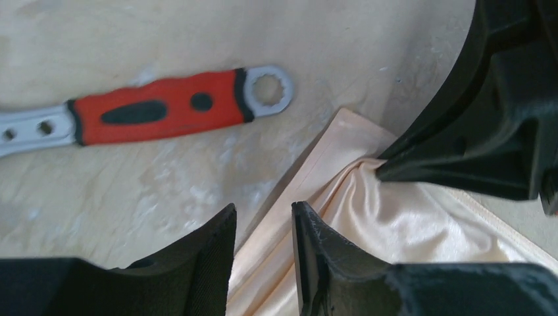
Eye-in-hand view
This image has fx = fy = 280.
[request] how much behind the point at (185, 241) is the point at (58, 65)
[reply] Looks like 7.9cm.
[request] How far from the camera would you say the point at (346, 162) is?
[reply] It's about 19.5cm away.
[request] the depth at the point at (53, 179)?
[reply] The depth is 17.9cm.
[request] Which has the lower depth value, the point at (418, 294) or the point at (355, 50)?
[reply] The point at (418, 294) sits closer.
[request] distance from camera to the point at (43, 166)?
[reply] About 17.8cm from the camera.
